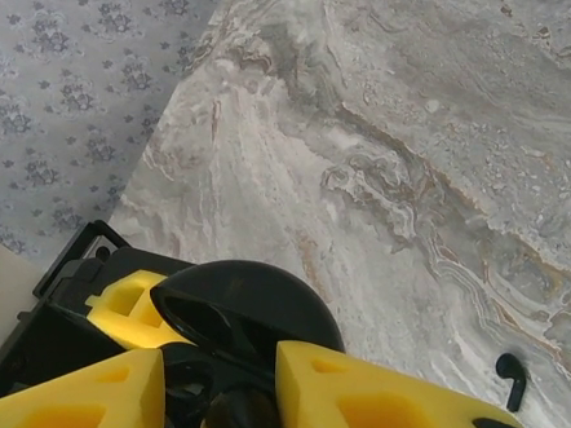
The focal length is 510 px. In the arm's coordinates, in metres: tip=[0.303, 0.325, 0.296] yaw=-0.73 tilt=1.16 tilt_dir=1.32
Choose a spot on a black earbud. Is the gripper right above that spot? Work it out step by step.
Black earbud: pixel (509, 366)
Going straight down, the gripper lands at: (247, 371)
Offset right in the picture ≈ -0.037 m, after correcting for the viewing angle (in raw pixels, the point is right of the landing spot)
Offset up in the picture ≈ 0.028 m
Picture right, in the arm's axes = (cos(yaw), sin(yaw)) = (cos(-0.73), sin(-0.73)) = (0.745, -0.667)
Picture up, in the arm's axes = (-sin(yaw), cos(yaw)) = (0.667, 0.745)
Move = offset right * picture right + offset up * picture up = -0.037 * (0.745, -0.667) + 0.028 * (0.667, 0.745) = (-0.009, 0.046) m
Target = tip + move = (0.303, 0.325) + (-0.009, 0.046) = (0.294, 0.371) m
Length of the move = sqrt((-0.009)^2 + 0.046^2) = 0.047 m
Lined up (within 0.02 m)? 0.047 >= 0.02, so no
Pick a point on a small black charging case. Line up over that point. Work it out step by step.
Small black charging case: pixel (235, 308)
Going straight down, the gripper lands at: (247, 371)
Offset right in the picture ≈ 0.004 m
Offset up in the picture ≈ 0.010 m
Picture right, in the arm's axes = (cos(yaw), sin(yaw)) = (cos(-0.73), sin(-0.73)) = (0.745, -0.667)
Picture up, in the arm's axes = (-sin(yaw), cos(yaw)) = (0.667, 0.745)
Move = offset right * picture right + offset up * picture up = 0.004 * (0.745, -0.667) + 0.010 * (0.667, 0.745) = (0.010, 0.005) m
Target = tip + move = (0.303, 0.325) + (0.010, 0.005) = (0.313, 0.330) m
Length of the move = sqrt(0.010^2 + 0.005^2) = 0.011 m
Lined up already (within 0.02 m)? 0.011 < 0.02, so yes
